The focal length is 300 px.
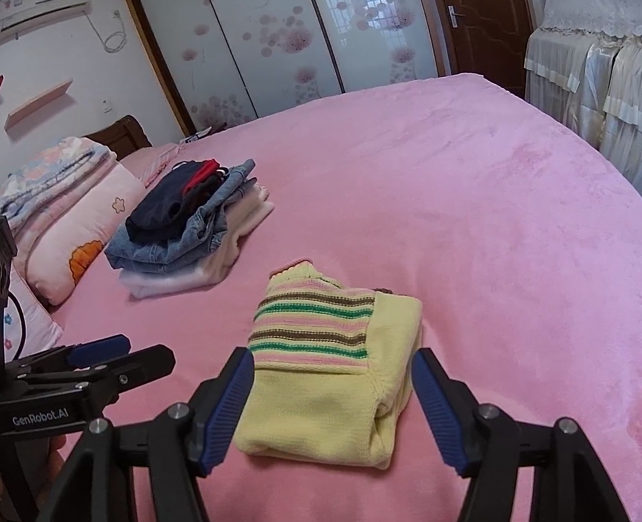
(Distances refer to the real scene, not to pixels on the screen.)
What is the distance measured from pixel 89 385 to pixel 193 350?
0.29m

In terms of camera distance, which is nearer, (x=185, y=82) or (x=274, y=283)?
(x=274, y=283)

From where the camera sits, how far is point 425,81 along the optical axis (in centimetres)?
114.4

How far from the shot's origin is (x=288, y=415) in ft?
0.80

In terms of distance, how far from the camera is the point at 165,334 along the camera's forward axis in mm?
425

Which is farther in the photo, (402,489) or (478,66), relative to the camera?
(478,66)

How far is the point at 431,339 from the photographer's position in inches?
11.16

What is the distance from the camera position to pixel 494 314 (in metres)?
0.27

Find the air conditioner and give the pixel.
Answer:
[40,2]

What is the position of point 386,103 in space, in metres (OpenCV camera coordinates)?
(0.238, -0.594, 0.984)

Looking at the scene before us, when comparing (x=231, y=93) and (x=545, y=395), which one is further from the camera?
(x=231, y=93)

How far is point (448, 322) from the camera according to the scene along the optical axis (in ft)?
0.94

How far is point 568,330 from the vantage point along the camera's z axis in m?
0.22

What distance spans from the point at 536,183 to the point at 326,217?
377 mm

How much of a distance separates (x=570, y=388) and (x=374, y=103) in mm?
1114

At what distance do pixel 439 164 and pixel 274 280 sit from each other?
39.8 cm

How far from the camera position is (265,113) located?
2.10m

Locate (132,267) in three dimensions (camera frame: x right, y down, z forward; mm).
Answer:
(-368, 8, 496)
